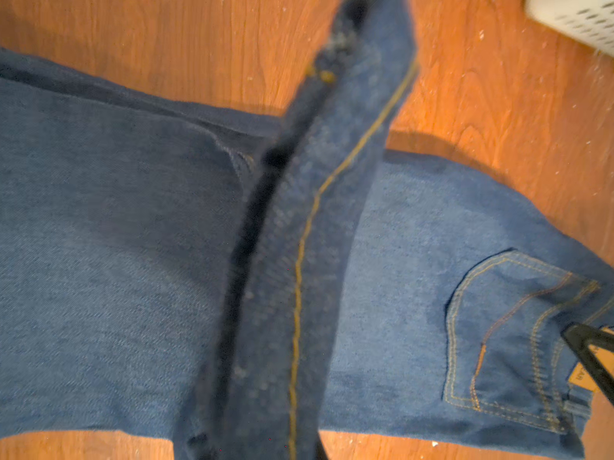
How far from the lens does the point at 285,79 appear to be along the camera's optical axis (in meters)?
0.18

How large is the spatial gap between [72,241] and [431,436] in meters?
0.32

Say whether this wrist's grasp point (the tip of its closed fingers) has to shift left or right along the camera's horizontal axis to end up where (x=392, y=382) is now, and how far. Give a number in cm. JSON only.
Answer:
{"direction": "right", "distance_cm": 8.4}

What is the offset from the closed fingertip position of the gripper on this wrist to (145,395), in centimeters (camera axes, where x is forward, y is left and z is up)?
(6.2, 9.4, -4.6)

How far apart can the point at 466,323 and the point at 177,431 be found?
0.26 m

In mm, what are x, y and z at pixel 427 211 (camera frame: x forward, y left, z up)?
(210, -90, 13)

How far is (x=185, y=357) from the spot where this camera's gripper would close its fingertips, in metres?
0.10

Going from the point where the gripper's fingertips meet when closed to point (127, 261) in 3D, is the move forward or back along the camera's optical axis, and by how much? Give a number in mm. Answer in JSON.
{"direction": "forward", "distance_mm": 55}

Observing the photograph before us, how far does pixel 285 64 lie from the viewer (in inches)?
7.07

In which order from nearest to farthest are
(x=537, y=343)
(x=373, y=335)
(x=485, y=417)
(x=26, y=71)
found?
(x=26, y=71)
(x=373, y=335)
(x=485, y=417)
(x=537, y=343)

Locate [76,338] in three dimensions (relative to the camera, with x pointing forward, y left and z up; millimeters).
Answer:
(140, 141, -62)

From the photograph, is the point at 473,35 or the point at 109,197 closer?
the point at 109,197

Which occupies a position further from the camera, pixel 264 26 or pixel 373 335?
pixel 373 335

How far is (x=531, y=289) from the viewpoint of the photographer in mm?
274

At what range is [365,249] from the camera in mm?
199

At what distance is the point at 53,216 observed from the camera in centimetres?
13.3

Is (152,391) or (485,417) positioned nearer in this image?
(152,391)

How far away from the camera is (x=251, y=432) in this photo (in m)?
0.07

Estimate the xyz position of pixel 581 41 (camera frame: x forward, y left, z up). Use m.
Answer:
(0.283, -0.255, 0.166)

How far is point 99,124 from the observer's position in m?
0.14

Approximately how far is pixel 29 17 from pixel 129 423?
0.23 m

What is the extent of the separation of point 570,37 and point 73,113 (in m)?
0.41

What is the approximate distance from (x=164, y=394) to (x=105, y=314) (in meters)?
0.06

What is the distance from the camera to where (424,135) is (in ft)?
0.76

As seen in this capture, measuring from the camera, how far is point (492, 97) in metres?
0.25

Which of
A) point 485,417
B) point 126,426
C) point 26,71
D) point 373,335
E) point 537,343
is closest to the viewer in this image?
point 26,71

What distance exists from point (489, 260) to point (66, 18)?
338 millimetres
